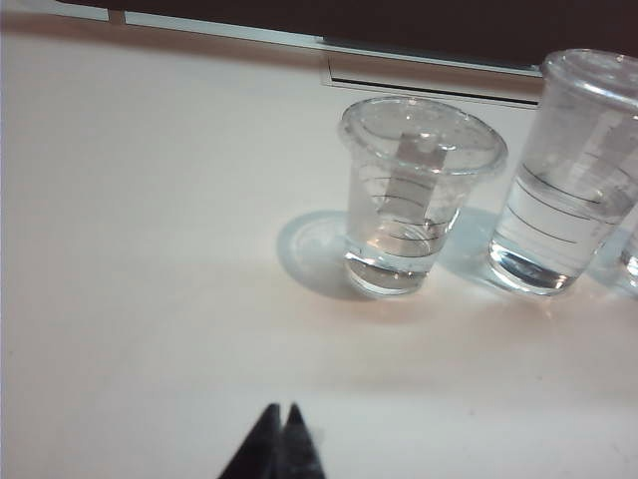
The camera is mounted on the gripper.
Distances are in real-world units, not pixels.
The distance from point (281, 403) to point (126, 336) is 3.7 in.
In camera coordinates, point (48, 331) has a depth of 9.6 in.
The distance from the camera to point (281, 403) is 9.1 in.
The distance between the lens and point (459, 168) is 9.3 in.
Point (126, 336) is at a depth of 9.8 in.
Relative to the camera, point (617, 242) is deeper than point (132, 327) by 5.5 in.
